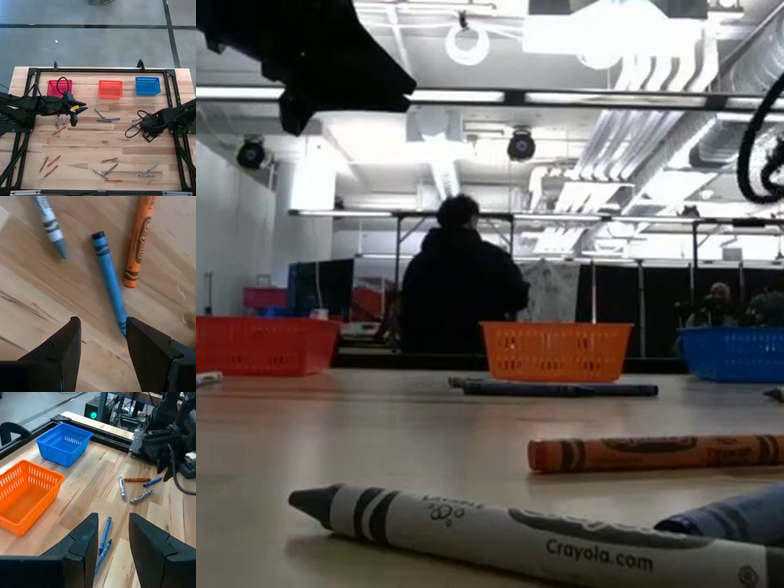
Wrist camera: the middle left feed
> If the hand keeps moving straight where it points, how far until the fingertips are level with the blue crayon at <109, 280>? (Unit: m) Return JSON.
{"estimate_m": 0.023}
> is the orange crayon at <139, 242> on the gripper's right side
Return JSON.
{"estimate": true}
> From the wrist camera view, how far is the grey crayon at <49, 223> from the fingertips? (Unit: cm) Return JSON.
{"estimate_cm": 7.0}
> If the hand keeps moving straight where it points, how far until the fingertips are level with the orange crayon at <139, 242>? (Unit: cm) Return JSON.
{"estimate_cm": 2.0}
